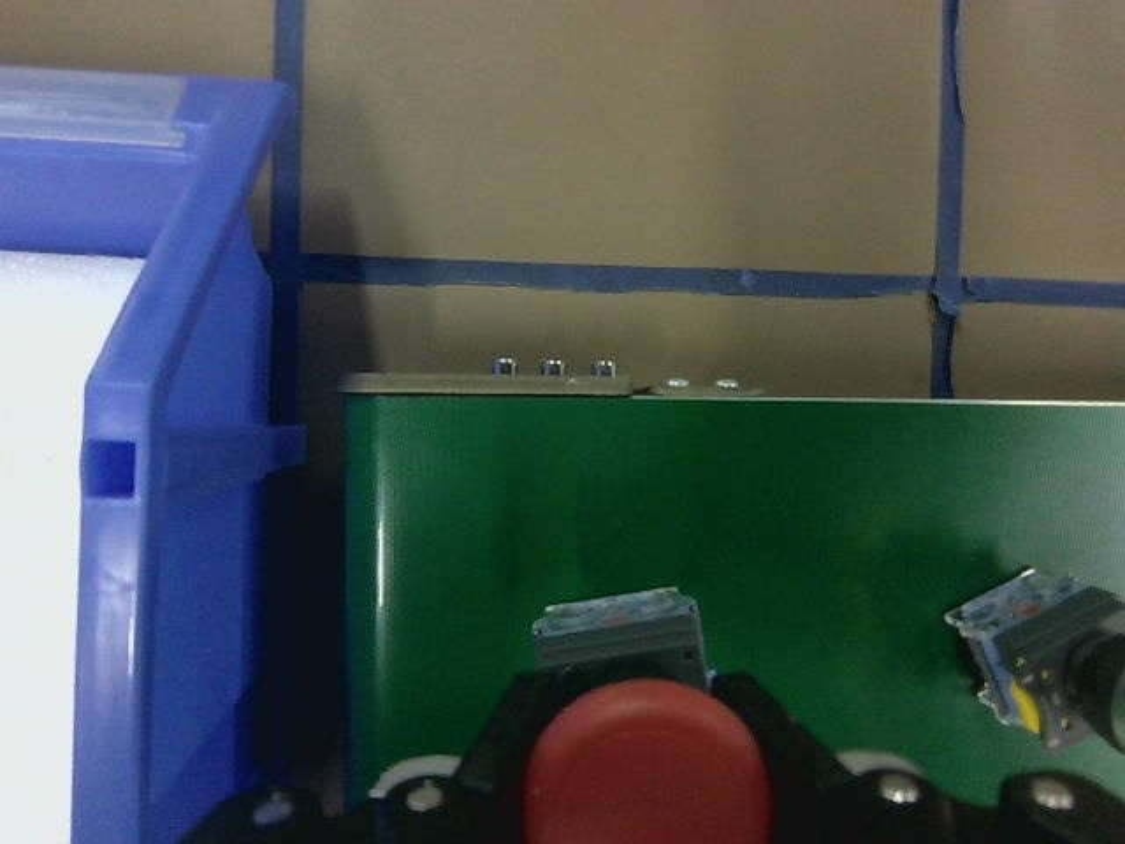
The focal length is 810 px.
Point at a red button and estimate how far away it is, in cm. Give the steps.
Pixel: (645, 760)
Endpoints: (531, 761), (762, 761)
Span in the image = 762 - 531 = 231 px
True span ≈ 3.5 cm
Depth = focal length · true span / span in the image = 810 · 3.5 / 231 = 12.3 cm
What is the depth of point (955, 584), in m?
0.235
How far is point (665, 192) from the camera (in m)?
0.293
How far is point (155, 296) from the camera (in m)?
0.165
